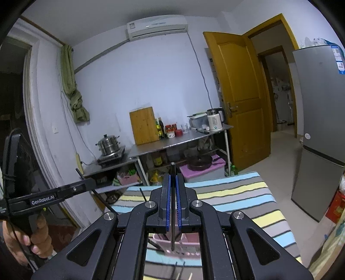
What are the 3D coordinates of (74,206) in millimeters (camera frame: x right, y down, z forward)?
(-1001, 638, 986)

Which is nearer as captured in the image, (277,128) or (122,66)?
(122,66)

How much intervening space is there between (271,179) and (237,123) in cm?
85.9

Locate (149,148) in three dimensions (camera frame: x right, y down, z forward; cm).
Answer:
(-23.3, 4.3, 139.9)

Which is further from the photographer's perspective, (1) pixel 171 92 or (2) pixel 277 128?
(2) pixel 277 128

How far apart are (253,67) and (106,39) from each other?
211.2cm

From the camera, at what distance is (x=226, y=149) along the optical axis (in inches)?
57.73

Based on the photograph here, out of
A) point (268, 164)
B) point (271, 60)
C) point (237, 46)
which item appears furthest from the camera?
point (271, 60)

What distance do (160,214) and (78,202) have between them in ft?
4.953

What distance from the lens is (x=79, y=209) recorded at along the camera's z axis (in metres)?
1.031

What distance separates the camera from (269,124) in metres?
1.630

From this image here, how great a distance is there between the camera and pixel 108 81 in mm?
1478

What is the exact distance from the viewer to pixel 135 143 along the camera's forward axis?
169.8cm

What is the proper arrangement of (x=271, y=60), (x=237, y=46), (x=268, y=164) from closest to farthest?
1. (x=237, y=46)
2. (x=268, y=164)
3. (x=271, y=60)

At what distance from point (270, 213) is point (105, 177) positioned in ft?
5.214

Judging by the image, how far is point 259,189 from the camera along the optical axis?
448 mm

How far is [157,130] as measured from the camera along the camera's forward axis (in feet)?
5.416

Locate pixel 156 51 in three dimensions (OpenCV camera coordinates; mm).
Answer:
(-201, -1266, 1468)

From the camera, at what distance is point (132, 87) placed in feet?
5.111

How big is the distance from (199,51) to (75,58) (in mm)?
1825

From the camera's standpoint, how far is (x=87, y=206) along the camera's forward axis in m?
1.184

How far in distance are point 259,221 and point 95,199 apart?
5.478ft

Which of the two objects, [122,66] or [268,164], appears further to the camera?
[268,164]
